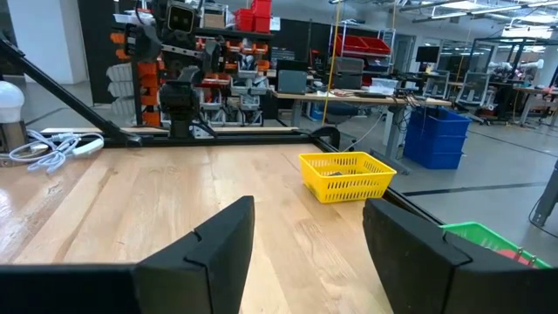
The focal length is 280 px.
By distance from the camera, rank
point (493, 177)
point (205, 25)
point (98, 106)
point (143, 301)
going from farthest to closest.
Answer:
1. point (98, 106)
2. point (493, 177)
3. point (205, 25)
4. point (143, 301)

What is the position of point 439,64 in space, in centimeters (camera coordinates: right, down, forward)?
(284.2, -168.7, 496.4)

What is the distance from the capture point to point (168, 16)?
0.513 meters

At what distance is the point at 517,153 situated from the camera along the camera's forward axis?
3.864 meters

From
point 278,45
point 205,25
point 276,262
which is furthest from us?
point 278,45

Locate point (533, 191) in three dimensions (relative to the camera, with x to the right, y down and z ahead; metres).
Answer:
(2.462, 0.319, 2.704)

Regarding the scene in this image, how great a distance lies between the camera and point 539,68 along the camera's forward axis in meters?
4.770

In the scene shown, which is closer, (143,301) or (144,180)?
(143,301)

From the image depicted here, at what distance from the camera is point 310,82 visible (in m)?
2.623

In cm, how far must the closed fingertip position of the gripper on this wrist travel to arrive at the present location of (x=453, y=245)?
5.4

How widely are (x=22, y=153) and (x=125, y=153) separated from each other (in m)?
0.178

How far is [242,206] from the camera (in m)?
0.093

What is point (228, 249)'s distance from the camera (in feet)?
0.235

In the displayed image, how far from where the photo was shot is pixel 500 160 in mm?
3562

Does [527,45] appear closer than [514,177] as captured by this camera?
No

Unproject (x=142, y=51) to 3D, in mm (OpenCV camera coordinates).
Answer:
(-242, -188, 490)

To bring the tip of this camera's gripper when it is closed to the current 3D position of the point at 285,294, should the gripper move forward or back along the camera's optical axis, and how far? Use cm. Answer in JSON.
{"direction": "forward", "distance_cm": 18.8}

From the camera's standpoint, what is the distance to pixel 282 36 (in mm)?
4351

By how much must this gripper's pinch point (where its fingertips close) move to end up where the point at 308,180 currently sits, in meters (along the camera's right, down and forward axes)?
(0.041, 0.021, 0.417)

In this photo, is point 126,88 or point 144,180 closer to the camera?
point 144,180

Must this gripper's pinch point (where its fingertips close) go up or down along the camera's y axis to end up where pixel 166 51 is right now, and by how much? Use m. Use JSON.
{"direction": "up", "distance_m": 0.218}

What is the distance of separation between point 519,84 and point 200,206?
6.287 m

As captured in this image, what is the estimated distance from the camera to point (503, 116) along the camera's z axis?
203.65 inches

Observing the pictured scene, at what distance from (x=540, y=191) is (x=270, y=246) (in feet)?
11.387

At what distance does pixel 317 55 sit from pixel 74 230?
4.470 meters

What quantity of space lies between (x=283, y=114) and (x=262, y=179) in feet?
13.199

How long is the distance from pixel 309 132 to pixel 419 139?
2771 millimetres
